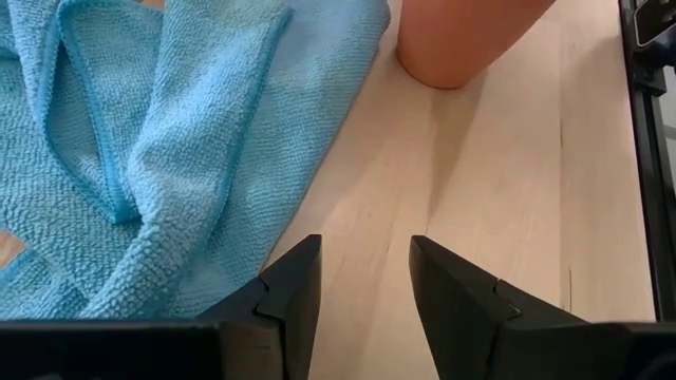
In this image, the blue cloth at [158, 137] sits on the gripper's left.
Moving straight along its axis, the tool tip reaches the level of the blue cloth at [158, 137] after 39mm.
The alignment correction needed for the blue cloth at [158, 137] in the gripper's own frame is 83mm left and 29mm up.
